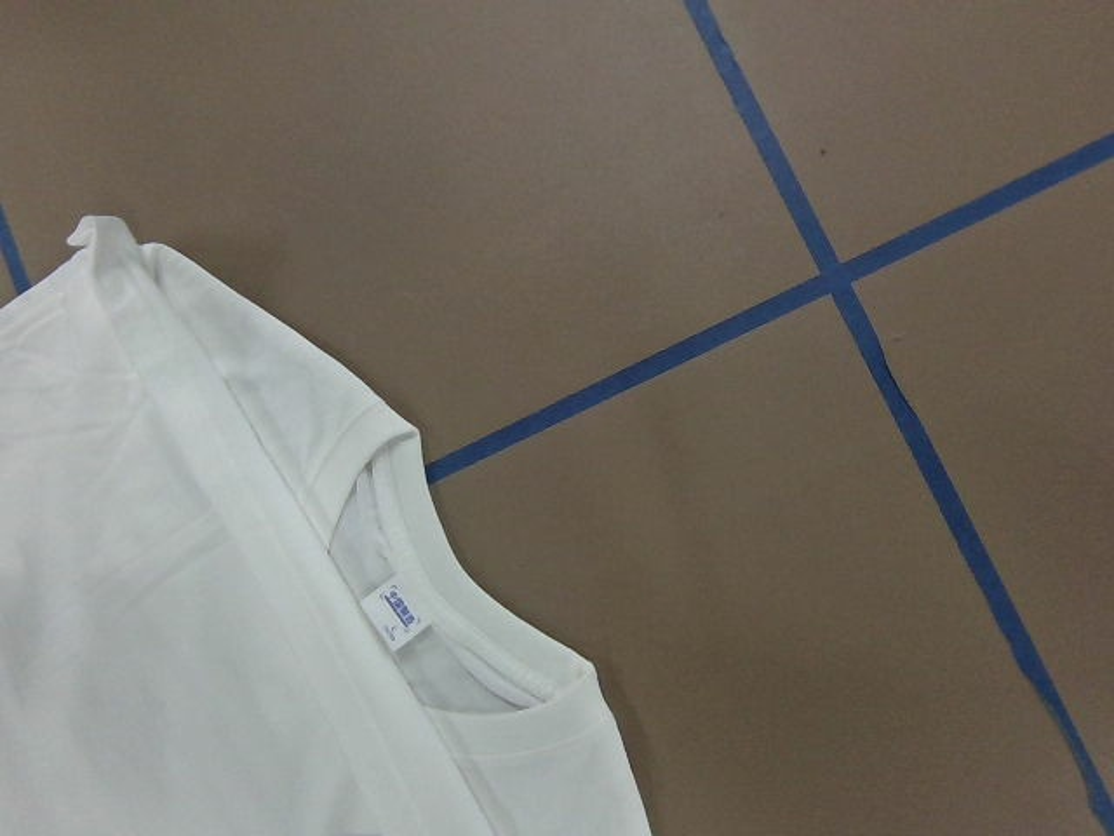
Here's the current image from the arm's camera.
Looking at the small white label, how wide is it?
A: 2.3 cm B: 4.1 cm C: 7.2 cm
A: 2.3 cm
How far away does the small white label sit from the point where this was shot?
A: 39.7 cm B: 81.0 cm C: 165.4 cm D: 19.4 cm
A: 39.7 cm
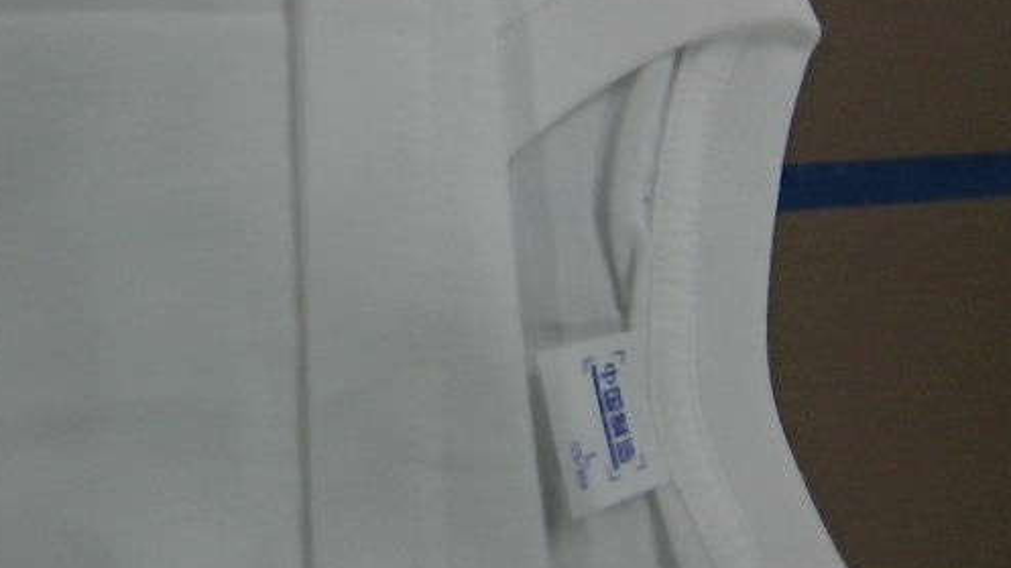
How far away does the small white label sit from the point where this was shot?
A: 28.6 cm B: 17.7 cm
B: 17.7 cm
